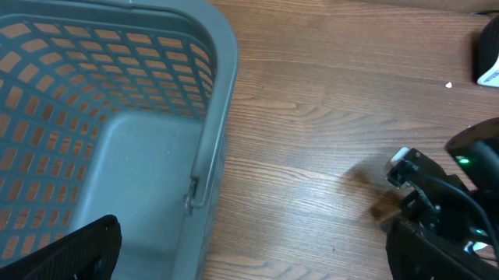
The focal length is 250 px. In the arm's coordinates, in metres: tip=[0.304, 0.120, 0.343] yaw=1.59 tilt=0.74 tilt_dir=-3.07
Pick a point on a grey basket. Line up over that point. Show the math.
Grey basket: at (118, 67)
Spot straight below the gripper: (258, 217)
Offset right in the image ~ -0.179 m
Offset up in the image ~ 0.184 m
Image right, in the arm's axes = (cos(yaw), sin(yaw)) = (cos(1.59), sin(1.59)) = (-0.019, 1.000)
Image up, in the arm's axes = (-sin(yaw), cos(yaw)) = (-1.000, -0.019)
Move = offset right * image right + offset up * image up = -0.179 * (-0.019, 1.000) + 0.184 * (-1.000, -0.019) = (-0.181, -0.182) m
Goal = tip + move = (0.304, 0.120) + (-0.181, -0.182) = (0.123, -0.062) m
Length of the move = sqrt((-0.181)**2 + (-0.182)**2) = 0.257 m
Lined up already (within 0.02 m)? 0.257 >= 0.02, so no
